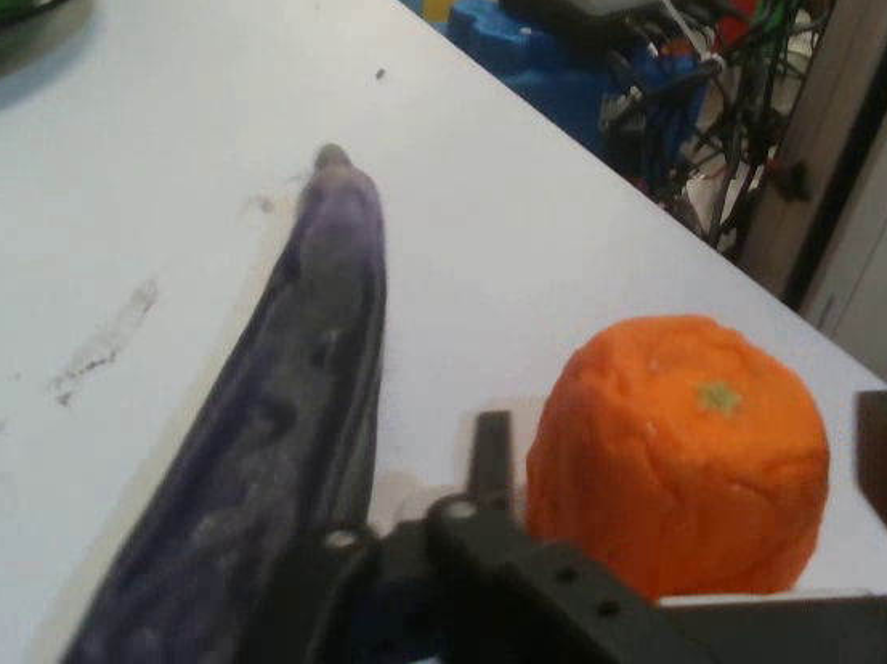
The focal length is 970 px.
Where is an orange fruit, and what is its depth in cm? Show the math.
Pixel: (677, 459)
Endpoints: (553, 388), (817, 533)
Size in pixels = √((817 - 553)² + (533 - 388)²) = 301 px
Real size ≈ 5.2 cm
Distance from the camera = focal length × real size / size in pixels = 970 × 5.2 / 301 = 16.8 cm
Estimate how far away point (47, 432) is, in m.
0.222
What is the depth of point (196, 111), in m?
0.345
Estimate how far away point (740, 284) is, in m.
0.315
